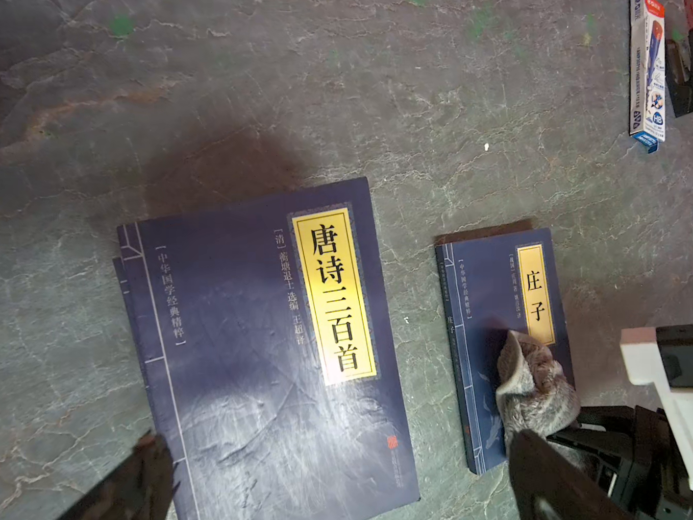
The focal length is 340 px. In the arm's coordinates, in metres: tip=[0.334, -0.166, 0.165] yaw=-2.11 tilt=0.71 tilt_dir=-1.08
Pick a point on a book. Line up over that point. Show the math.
Book: pixel (255, 291)
Where the gripper would land: (267, 376)
Error right in the image ≈ -0.009 m
Error up in the image ≈ 0.042 m
Image right, in the arm's axes = (cos(yaw), sin(yaw)) = (cos(-2.11), sin(-2.11)) = (-0.513, -0.858)
Image up, in the arm's axes = (-sin(yaw), cos(yaw)) = (0.858, -0.513)
Move = error right × image right + error up × image up = -0.009 × (-0.513, -0.858) + 0.042 × (0.858, -0.513) = (0.041, -0.014) m
Goal = tip + move = (0.334, -0.166) + (0.041, -0.014) = (0.375, -0.180) m
Distance to move = √(0.041² + (-0.014)²) = 0.043 m
Already lined up (within 0.02 m)? 0.043 ≥ 0.02, so no
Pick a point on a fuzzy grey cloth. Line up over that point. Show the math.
Fuzzy grey cloth: pixel (537, 400)
Where the gripper would land: (267, 376)
Error right in the image ≈ 0.213 m
Error up in the image ≈ -0.036 m
Image right, in the arm's axes = (cos(yaw), sin(yaw)) = (cos(-2.11), sin(-2.11)) = (-0.513, -0.858)
Image up, in the arm's axes = (-sin(yaw), cos(yaw)) = (0.858, -0.513)
Move = error right × image right + error up × image up = 0.213 × (-0.513, -0.858) + (-0.036) × (0.858, -0.513) = (-0.140, -0.164) m
Goal = tip + move = (0.334, -0.166) + (-0.140, -0.164) = (0.194, -0.330) m
Distance to move = √((-0.140)² + (-0.164)²) = 0.216 m
Already lined up (within 0.02 m)? 0.216 ≥ 0.02, so no
